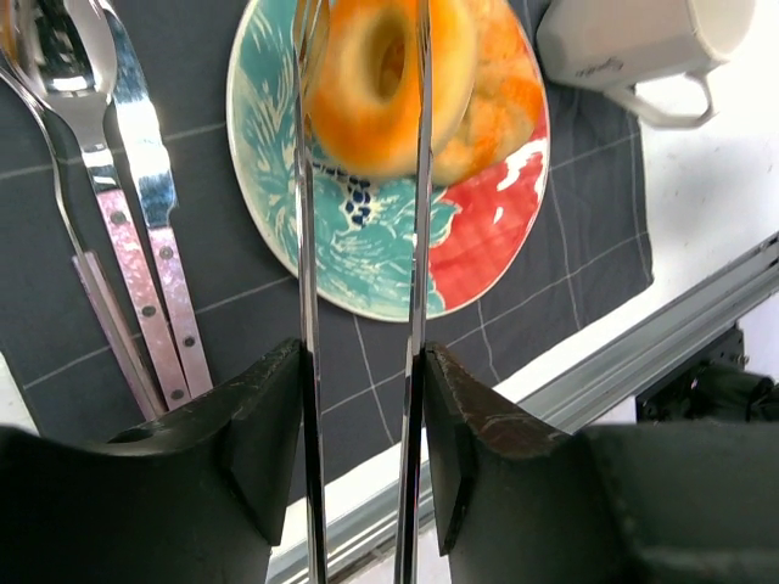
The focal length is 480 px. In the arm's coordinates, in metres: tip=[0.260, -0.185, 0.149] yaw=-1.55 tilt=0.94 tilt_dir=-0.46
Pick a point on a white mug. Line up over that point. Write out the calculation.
White mug: pixel (599, 45)
Spot straight below the gripper: (243, 310)
Error right in the image ~ 0.209 m
Error up in the image ~ 0.164 m
Image right, in the arm's axes = (cos(yaw), sin(yaw)) = (cos(-1.55), sin(-1.55)) = (0.021, -1.000)
Image up, in the arm's axes = (-sin(yaw), cos(yaw)) = (1.000, 0.021)
Move = error right * image right + error up * image up = 0.209 * (0.021, -1.000) + 0.164 * (1.000, 0.021) = (0.168, -0.206) m
Goal = tip + move = (0.260, -0.185) + (0.168, -0.206) = (0.428, -0.391) m
Distance to move = sqrt(0.168**2 + (-0.206)**2) = 0.266 m
Already lined up (within 0.02 m)? 0.266 >= 0.02, so no
